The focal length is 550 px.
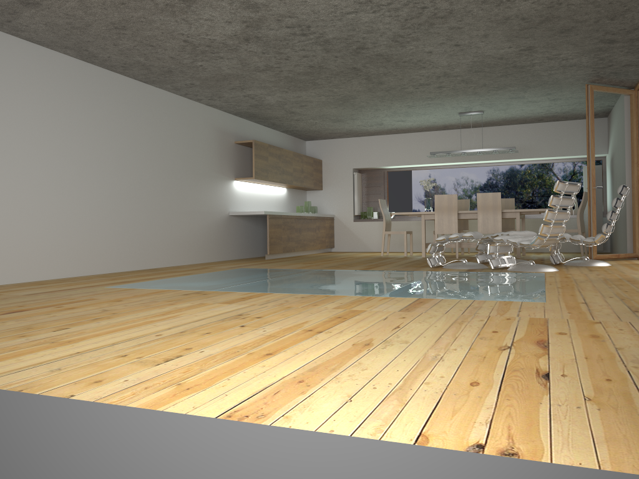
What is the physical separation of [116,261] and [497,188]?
7.59 meters

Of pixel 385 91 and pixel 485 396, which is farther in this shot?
pixel 385 91

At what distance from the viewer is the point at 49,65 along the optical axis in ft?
19.3

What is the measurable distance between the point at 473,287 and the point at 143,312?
2584 mm

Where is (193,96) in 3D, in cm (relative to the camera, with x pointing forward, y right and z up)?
(807, -183, 184)

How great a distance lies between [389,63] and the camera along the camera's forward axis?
658 cm

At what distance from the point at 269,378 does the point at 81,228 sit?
5100 millimetres

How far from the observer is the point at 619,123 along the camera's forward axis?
25.5 ft

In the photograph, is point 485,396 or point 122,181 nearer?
point 485,396

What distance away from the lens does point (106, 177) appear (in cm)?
661

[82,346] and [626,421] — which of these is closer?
[626,421]

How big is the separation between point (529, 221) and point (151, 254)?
701 centimetres

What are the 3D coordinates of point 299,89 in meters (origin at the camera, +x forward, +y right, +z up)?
(7.72, -0.27, 1.86)

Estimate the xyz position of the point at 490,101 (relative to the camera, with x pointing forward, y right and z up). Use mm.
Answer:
(8613, 2658, 1894)

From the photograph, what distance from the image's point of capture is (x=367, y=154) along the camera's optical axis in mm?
11728

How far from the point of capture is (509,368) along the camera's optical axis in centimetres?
192

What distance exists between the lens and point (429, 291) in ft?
14.0

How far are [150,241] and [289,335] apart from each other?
5198mm

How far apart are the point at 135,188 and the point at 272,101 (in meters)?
2.56

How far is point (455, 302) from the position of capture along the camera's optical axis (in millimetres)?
3617

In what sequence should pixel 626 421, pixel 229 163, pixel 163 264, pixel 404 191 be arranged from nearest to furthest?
pixel 626 421, pixel 163 264, pixel 229 163, pixel 404 191

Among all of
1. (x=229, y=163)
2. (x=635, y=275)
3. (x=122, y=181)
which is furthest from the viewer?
(x=229, y=163)

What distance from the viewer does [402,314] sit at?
3.18 m
